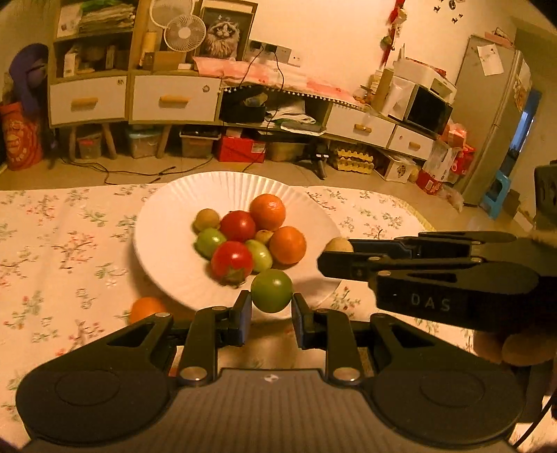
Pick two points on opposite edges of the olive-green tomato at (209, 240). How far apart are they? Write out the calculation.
Physical size ≈ 2.9 cm
Edges: (199, 252), (218, 230)
Size in pixels = sqrt((218 - 199)^2 + (252 - 230)^2) = 29 px
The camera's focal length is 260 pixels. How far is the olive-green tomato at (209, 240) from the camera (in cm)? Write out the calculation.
Depth = focal length * physical size / size in pixels = 260 * 2.9 / 29 = 26.0 cm
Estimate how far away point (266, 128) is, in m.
1.115
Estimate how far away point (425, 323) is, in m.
0.245
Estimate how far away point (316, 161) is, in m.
1.282
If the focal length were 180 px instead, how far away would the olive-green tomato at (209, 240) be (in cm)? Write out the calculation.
Depth = focal length * physical size / size in pixels = 180 * 2.9 / 29 = 18.0 cm
